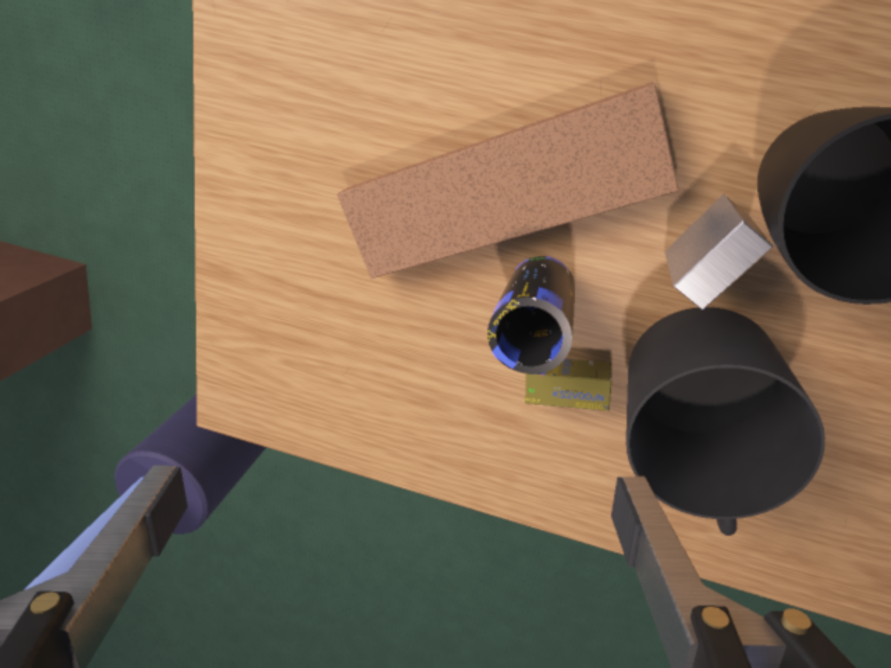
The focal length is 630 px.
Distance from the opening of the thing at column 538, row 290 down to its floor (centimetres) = 7.2
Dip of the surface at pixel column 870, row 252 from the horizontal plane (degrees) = 84
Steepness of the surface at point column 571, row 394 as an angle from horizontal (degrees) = 0
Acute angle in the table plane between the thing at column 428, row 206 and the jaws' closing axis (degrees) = 21
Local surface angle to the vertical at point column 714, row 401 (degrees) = 90
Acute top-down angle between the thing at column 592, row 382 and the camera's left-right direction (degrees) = 2
